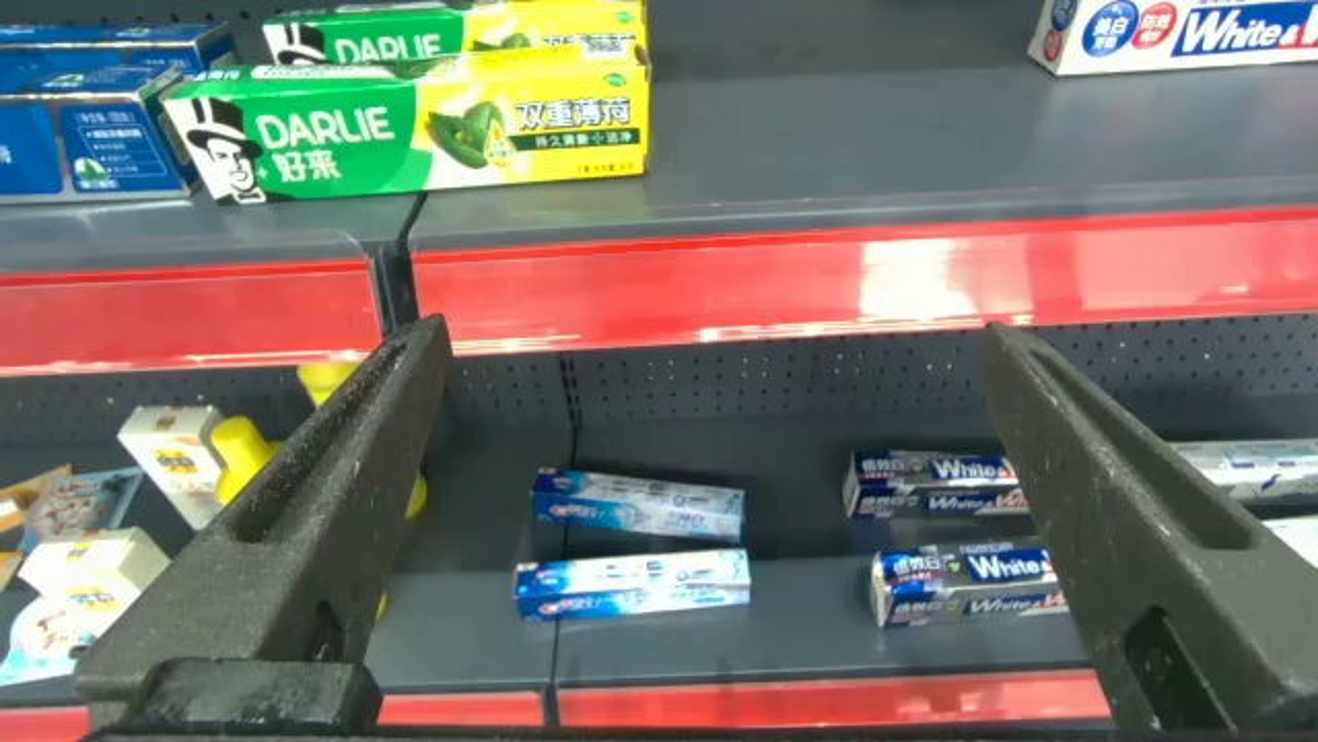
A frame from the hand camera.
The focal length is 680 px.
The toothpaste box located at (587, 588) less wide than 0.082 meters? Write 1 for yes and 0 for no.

1

